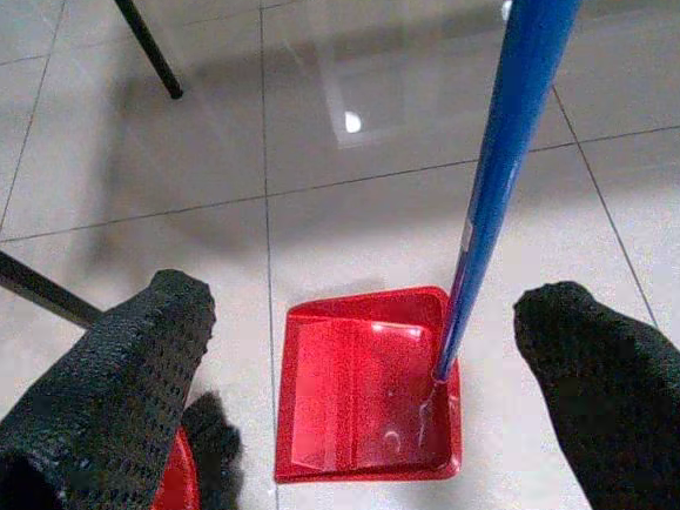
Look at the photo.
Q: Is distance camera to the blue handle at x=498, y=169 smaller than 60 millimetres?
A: No
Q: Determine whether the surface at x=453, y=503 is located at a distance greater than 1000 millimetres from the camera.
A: No
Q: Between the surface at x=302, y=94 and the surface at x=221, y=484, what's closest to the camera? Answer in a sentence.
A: Between the surface at x=302, y=94 and the surface at x=221, y=484, the one that comes first in depth is the surface at x=221, y=484.
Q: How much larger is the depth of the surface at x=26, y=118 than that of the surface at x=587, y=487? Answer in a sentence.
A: Taking the surface at x=587, y=487 as the reference, the surface at x=26, y=118 is farther away by 969 millimetres.
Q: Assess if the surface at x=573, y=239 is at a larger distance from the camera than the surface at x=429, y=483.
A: Yes
